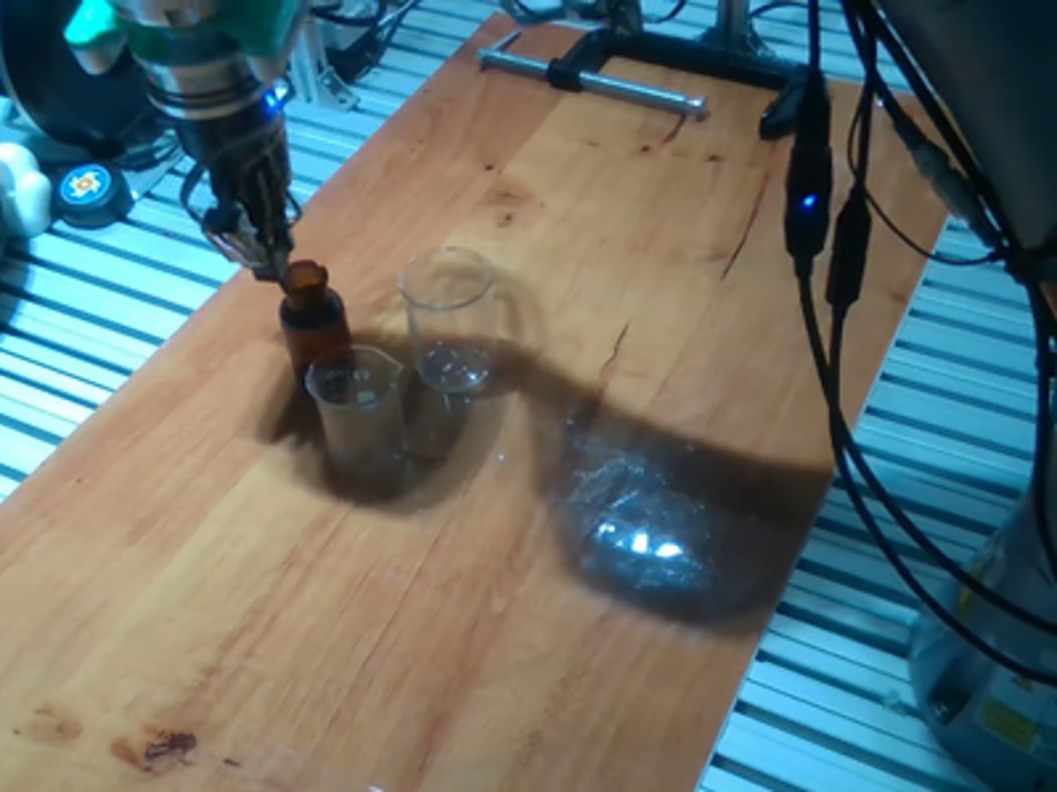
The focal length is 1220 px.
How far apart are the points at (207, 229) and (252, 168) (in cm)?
5.8
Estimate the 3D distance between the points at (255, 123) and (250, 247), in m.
0.096
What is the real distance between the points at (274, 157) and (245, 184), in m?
0.040
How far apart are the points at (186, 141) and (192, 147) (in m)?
0.005
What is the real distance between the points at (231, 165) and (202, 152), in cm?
2.1
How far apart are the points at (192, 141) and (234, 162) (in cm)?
3.1
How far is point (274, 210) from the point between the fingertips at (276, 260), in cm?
4.1
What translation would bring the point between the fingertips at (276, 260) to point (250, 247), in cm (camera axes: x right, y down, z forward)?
-0.1, 0.5, -8.3
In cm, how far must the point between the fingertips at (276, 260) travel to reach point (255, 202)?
8.6
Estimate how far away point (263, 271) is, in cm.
94.0
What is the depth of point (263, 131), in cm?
84.0
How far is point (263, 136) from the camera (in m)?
0.842
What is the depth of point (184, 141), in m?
0.841
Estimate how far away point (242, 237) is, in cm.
87.3
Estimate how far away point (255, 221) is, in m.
0.902
